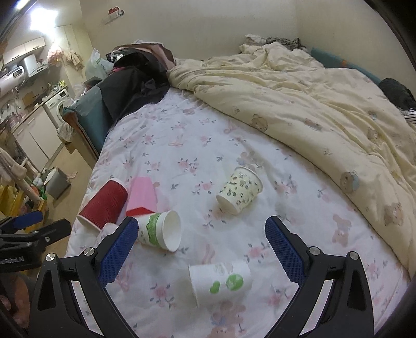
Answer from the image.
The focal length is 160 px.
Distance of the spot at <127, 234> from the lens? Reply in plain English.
About 9.6 centimeters.
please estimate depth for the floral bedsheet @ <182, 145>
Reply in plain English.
45.5 centimeters, roughly.
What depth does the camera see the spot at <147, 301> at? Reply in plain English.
That's 20.0 centimeters.
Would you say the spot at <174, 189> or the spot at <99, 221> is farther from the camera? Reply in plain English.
Looks like the spot at <174, 189>.
